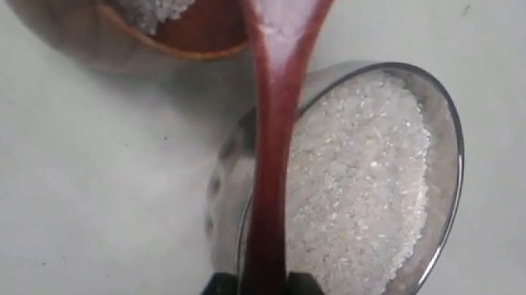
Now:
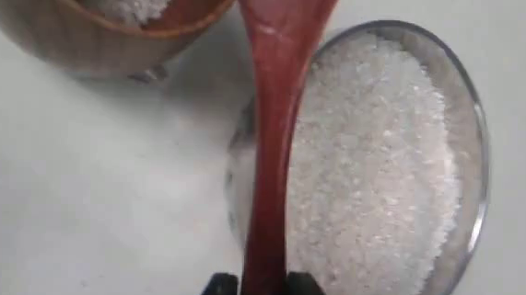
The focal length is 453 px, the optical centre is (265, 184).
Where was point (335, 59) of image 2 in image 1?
[344, 92]
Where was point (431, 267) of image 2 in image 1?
[383, 289]
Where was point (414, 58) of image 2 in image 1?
[412, 96]
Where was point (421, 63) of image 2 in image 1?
[418, 102]
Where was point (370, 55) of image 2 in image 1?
[375, 91]
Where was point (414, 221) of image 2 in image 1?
[379, 247]
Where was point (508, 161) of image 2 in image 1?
[467, 188]
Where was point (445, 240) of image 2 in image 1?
[401, 265]
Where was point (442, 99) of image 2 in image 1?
[429, 137]
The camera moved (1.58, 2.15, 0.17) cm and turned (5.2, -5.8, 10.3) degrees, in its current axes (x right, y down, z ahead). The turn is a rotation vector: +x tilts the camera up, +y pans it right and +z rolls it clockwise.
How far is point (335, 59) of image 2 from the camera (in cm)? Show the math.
Match in image 1: (344, 92)
Lens distortion: small
Corrected for the turn = (344, 92) rotated by (-5.2, 5.8, -10.3) degrees = (376, 116)
Shift in y = 116 − 59 = 57 px
Pixels from centre = 116 − 184 = -68 px
Depth = (focal length × move down − pixels from centre × move ahead) / shift = (453 × 2.15 − (-68) × 0.17) / 57 = (973.95 − (-11.56)) / 57 = 985.51 / 57 = 17.3 cm
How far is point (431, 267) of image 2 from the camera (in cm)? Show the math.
Match in image 1: (383, 289)
Lens distortion: small
Corrected for the turn = (383, 289) rotated by (-5.2, 5.8, -10.3) degrees = (459, 309)
Shift in y = 309 − 267 = 42 px
Pixels from centre = 309 − 184 = 125 px
Depth = (focal length × move down − pixels from centre × move ahead) / shift = (453 × 2.15 − 125 × 0.17) / 42 = (973.95 − 21.25) / 42 = 952.7 / 42 = 22.7 cm
